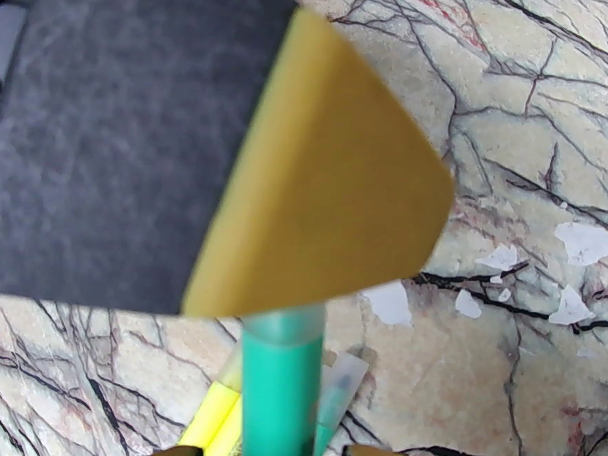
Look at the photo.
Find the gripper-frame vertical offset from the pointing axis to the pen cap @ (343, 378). 8.0 cm down
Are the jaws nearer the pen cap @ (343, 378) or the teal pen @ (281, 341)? teal pen
